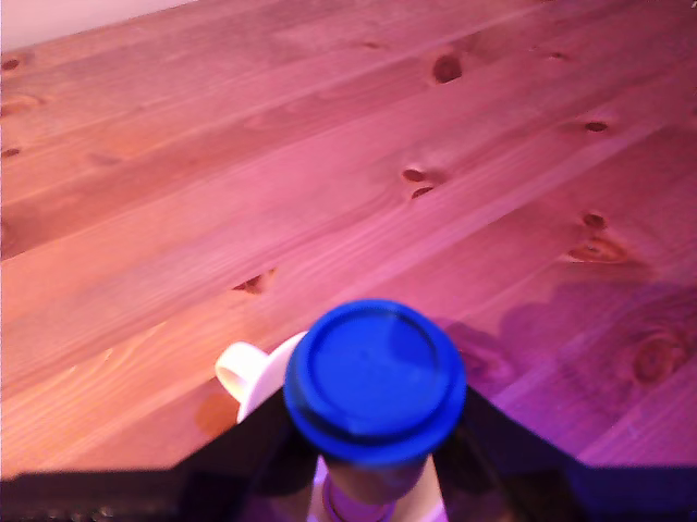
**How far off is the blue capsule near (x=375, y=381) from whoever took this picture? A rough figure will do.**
10 centimetres

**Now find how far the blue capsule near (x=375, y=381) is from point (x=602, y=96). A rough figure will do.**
43 centimetres

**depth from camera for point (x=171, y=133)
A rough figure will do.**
38 centimetres

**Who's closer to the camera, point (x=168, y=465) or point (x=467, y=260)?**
Point (x=168, y=465)

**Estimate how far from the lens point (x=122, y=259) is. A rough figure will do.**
31 centimetres

